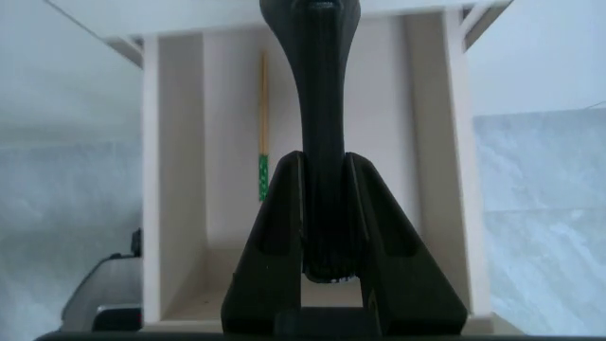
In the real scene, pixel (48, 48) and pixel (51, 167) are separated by 86.3 cm, point to point.
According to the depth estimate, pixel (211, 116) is 48.3 cm from the camera.
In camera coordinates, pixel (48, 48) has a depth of 29.2 cm.
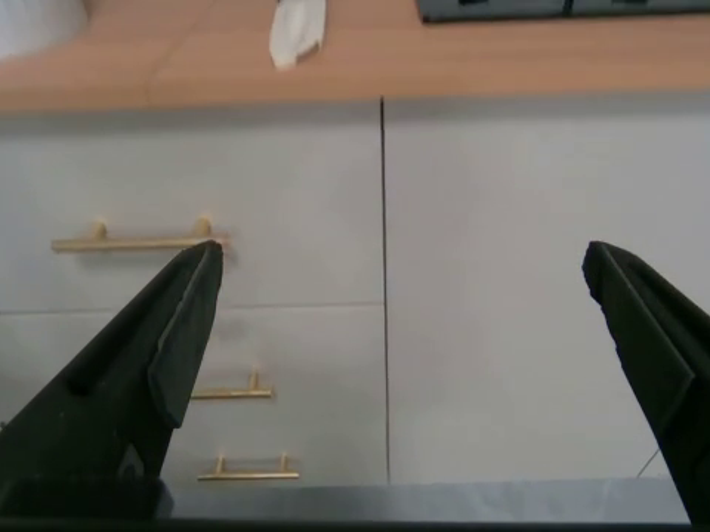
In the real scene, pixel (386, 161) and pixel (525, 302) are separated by 21.0 cm, point to point.
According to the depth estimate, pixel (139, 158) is 35.3 cm from the camera.
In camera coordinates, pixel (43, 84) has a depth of 30.7 cm.
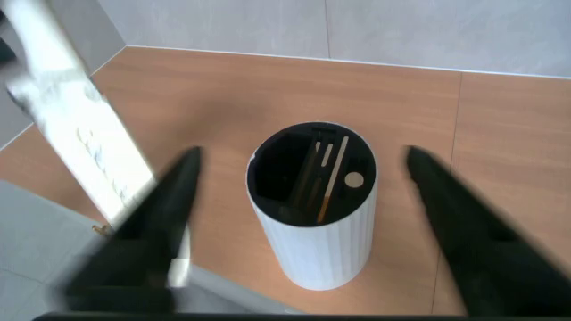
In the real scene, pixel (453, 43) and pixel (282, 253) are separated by 54.8 cm, point to point.
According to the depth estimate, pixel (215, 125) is 74.8 cm from the camera.
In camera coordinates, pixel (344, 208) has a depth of 29.5 cm.
